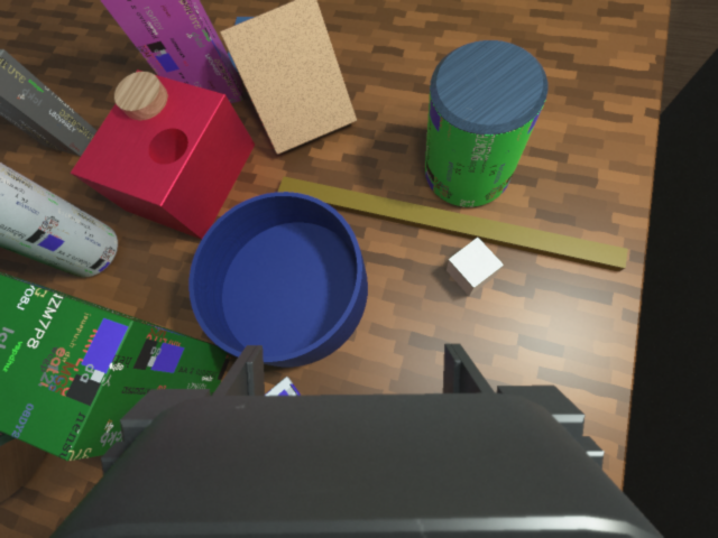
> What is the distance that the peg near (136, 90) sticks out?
about 12mm
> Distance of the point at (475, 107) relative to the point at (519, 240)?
about 121mm
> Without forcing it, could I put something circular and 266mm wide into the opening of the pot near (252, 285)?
no
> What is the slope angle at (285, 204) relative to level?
about 90°
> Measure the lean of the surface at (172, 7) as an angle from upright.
about 0°
